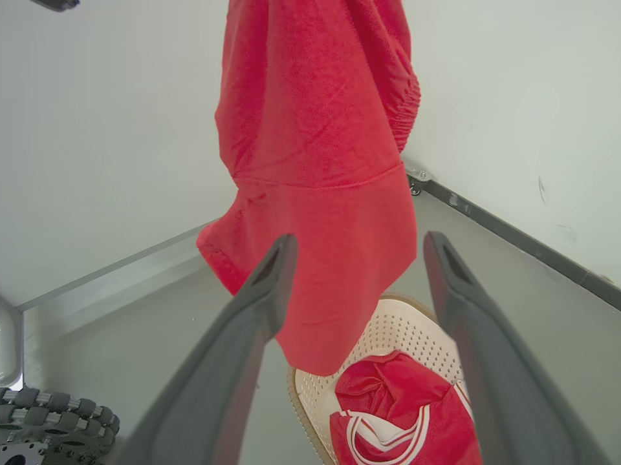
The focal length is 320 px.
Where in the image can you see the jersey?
(395,413)

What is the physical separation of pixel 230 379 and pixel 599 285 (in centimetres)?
83.6

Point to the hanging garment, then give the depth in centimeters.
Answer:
(317,162), 17.3 centimeters

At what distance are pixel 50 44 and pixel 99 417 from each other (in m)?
0.55

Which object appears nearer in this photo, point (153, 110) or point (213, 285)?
point (153, 110)

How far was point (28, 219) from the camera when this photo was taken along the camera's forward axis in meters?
0.62

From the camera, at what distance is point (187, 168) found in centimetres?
73.6

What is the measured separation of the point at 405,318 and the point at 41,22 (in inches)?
26.84

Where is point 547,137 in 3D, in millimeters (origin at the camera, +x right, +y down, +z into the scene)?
(473, -190, 585)

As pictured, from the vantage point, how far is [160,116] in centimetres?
64.7

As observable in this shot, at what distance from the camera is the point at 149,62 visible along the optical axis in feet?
1.93

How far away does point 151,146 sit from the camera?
2.198 ft

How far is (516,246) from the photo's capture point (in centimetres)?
74.2

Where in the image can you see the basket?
(383, 333)

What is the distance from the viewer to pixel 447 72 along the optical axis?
2.334ft

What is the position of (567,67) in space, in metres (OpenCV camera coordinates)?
(0.457, -0.296, 0.511)

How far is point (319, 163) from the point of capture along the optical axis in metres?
0.17

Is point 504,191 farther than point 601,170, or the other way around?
point 504,191

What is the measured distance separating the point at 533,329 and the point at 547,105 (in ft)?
1.50

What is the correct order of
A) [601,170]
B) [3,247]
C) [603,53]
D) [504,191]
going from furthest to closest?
1. [504,191]
2. [3,247]
3. [601,170]
4. [603,53]
